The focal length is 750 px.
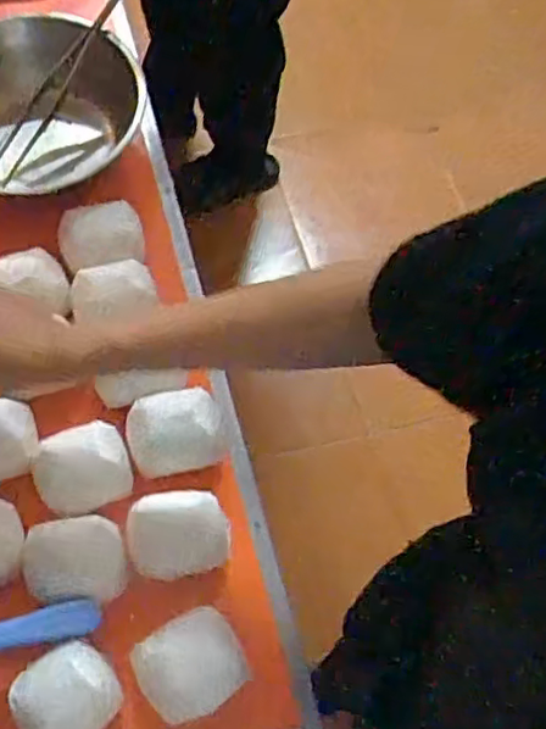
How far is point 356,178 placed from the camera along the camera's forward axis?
196.9 cm

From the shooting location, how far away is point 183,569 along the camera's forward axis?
61.2 cm

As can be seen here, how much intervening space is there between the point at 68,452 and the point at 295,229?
1346mm

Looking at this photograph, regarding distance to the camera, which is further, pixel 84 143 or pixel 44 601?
pixel 84 143

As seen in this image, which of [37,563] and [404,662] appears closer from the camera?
[404,662]

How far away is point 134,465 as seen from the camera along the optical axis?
0.630m

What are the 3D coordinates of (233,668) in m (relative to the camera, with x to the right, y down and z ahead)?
(-0.031, 0.239, 0.572)

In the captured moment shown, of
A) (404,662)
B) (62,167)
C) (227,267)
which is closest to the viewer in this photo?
(404,662)

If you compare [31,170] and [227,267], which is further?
[227,267]

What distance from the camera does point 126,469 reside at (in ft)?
2.056

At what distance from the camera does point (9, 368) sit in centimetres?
56.0

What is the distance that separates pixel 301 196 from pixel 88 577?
4.843 ft

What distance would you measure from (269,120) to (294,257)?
0.324 metres

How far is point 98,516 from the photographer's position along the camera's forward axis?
61.3cm

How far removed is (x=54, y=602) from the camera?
1.893ft

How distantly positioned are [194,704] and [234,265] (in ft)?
4.619

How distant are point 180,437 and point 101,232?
0.747ft

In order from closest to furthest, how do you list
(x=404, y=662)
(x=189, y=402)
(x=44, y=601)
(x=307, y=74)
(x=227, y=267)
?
(x=404, y=662) < (x=44, y=601) < (x=189, y=402) < (x=307, y=74) < (x=227, y=267)

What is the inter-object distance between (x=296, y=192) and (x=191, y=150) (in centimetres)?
27.5

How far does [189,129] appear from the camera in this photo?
1820mm

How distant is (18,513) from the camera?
63.4cm

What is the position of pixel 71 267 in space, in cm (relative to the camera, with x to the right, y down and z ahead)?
(-19.7, -9.4, 72.4)

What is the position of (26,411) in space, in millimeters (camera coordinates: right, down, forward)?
(-218, 41, 642)
